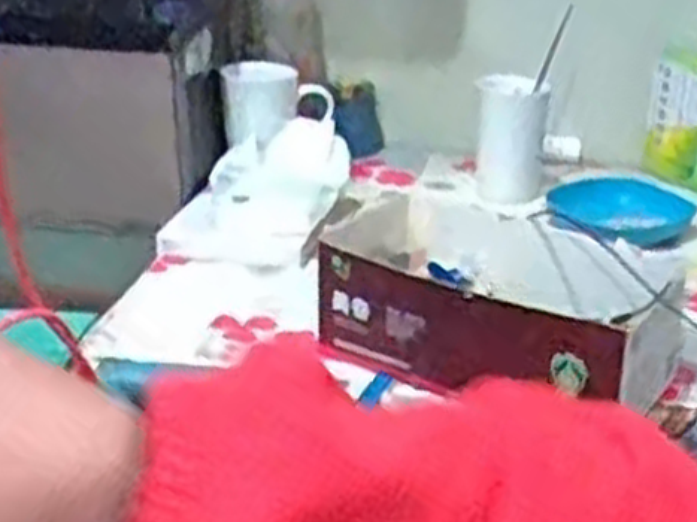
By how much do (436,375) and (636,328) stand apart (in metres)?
0.155

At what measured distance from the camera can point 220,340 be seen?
90.7 cm

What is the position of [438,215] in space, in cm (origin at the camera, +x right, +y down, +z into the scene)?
(7.3, -3.6, 92.6)

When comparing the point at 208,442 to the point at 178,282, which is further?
the point at 178,282

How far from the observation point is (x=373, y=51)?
1279 millimetres

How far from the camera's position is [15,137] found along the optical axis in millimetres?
1085

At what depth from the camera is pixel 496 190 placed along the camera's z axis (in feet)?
3.866

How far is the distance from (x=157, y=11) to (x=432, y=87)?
291mm

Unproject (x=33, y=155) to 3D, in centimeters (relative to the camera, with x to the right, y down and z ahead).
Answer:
(-26.9, -8.9, 108.5)

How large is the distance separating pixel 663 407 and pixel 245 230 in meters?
0.418

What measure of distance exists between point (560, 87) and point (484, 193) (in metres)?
0.395

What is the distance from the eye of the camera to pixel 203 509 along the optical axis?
325mm

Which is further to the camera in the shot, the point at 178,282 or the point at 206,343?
the point at 178,282

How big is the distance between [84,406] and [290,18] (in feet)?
3.167

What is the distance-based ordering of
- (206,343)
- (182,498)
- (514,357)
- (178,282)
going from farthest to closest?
(178,282) → (206,343) → (514,357) → (182,498)

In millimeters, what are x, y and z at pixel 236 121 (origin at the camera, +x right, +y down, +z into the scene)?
(-105, -136, 1185)

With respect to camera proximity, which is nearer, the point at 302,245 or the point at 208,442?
the point at 208,442

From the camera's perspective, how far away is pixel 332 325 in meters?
0.868

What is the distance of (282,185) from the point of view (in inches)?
41.36

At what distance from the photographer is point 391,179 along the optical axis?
4.188 ft

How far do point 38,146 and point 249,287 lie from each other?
0.785ft

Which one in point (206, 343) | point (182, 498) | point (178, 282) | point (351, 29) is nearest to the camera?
point (182, 498)

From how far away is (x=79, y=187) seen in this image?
3.597 feet
